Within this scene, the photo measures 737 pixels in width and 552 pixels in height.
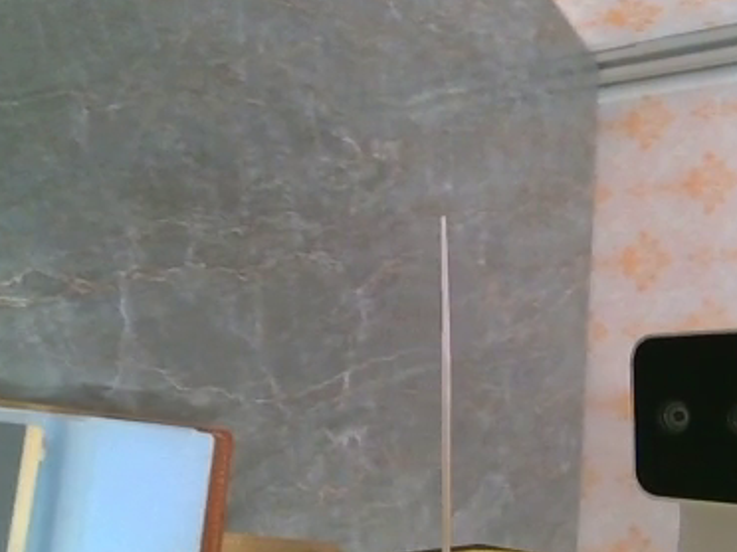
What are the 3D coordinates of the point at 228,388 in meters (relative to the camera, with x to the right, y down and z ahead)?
(-0.058, 0.048, 0.328)

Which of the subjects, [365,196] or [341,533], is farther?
[365,196]

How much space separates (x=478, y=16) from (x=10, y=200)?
373mm

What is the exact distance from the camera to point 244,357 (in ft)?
1.107

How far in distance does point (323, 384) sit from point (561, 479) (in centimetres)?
33.7

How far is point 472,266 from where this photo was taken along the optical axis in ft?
1.692

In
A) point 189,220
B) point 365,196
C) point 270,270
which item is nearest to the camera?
point 189,220

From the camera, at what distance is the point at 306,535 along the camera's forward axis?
0.362 meters

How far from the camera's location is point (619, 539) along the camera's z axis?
666 millimetres

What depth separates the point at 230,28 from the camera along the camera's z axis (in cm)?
34.4

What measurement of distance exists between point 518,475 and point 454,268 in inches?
6.96

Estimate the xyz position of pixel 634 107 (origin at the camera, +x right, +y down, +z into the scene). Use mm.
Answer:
(271, -171, 787)

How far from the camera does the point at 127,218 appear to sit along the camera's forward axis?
0.293 m

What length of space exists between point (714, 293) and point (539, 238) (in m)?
0.205

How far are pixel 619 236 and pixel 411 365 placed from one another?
397 millimetres

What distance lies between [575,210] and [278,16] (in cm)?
39.4

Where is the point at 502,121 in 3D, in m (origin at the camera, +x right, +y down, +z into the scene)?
(0.097, -0.110, 0.565)

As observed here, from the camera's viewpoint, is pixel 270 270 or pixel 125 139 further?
pixel 270 270

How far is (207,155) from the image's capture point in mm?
327

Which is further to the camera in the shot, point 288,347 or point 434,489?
point 434,489

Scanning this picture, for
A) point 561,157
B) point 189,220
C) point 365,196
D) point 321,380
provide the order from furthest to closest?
point 561,157
point 365,196
point 321,380
point 189,220

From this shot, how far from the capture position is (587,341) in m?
0.734

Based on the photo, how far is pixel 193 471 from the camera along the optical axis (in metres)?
0.297
